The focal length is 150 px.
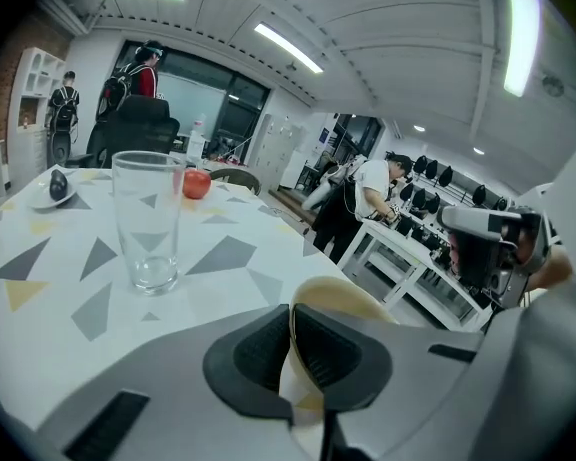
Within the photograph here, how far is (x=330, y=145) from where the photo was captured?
16.864 ft

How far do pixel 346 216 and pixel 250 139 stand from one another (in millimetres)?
3428

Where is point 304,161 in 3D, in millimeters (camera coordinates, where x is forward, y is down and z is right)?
(4253, -2056, 485)

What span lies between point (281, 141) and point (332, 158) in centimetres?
266.1

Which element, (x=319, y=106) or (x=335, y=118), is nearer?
(x=319, y=106)

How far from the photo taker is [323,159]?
5074 mm

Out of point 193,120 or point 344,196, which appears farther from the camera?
point 193,120

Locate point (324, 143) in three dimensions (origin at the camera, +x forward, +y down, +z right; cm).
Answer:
(473.0, -301.4, 125.0)

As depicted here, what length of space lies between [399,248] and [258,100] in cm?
439.9

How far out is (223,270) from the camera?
0.195 m

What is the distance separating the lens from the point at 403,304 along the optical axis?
5.461 ft

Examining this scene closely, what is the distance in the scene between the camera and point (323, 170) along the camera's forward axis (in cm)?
518.0

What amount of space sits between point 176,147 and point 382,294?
4.576 meters

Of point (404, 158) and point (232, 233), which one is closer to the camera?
point (232, 233)

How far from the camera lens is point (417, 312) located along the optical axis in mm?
1590

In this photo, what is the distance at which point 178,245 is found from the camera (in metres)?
0.197

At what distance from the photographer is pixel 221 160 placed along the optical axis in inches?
126.88

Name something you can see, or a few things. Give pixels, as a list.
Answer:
- clear glass [147,219]
